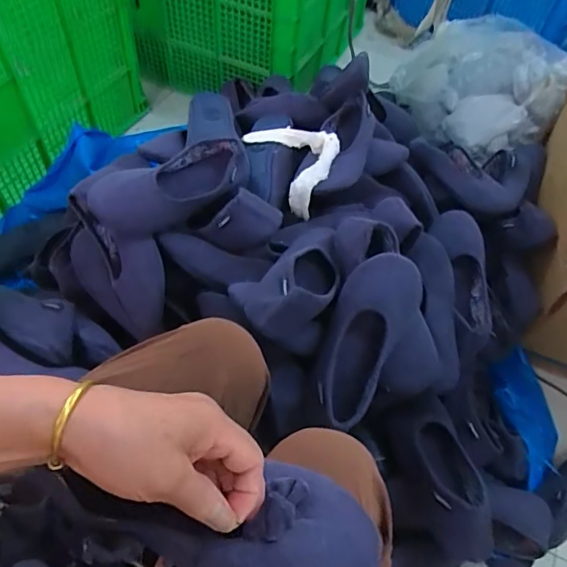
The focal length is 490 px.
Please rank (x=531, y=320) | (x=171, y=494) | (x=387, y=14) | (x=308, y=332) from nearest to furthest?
(x=171, y=494) < (x=308, y=332) < (x=531, y=320) < (x=387, y=14)

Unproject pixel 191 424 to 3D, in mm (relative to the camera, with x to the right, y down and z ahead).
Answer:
(-54, 82, 285)

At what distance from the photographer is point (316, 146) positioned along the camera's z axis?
0.791 m

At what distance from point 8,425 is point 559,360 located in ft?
3.299

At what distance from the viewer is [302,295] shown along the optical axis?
59.0cm

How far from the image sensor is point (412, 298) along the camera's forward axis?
0.655 meters

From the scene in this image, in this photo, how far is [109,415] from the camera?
0.884 ft

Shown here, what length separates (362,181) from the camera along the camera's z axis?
82.6cm

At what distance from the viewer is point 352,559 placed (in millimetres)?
320

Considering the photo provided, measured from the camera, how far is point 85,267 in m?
0.701

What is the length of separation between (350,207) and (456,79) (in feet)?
2.144

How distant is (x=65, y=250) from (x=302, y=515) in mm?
552

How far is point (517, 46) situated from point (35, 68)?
117.9cm

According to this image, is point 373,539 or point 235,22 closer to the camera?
point 373,539

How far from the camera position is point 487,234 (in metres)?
0.938

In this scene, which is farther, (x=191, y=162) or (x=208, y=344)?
(x=191, y=162)

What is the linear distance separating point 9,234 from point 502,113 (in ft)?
3.816

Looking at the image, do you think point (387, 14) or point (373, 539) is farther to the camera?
point (387, 14)

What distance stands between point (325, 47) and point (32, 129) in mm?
799

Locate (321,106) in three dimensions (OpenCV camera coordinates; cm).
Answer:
(6.9, -31.9, 87.2)

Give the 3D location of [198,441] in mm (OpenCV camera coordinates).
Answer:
(-49, 91, 283)

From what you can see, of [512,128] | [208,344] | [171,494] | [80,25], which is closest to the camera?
[171,494]

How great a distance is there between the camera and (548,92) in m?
1.173
